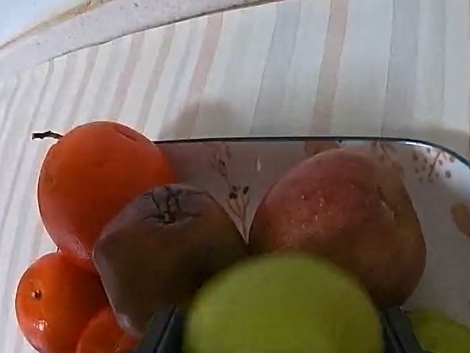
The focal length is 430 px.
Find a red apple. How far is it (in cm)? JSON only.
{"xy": [343, 220], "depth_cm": 13.2}
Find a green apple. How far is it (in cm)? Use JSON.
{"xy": [281, 344], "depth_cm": 9.0}
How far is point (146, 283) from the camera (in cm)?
14.0
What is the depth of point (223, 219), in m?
0.154
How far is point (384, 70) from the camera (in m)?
0.217
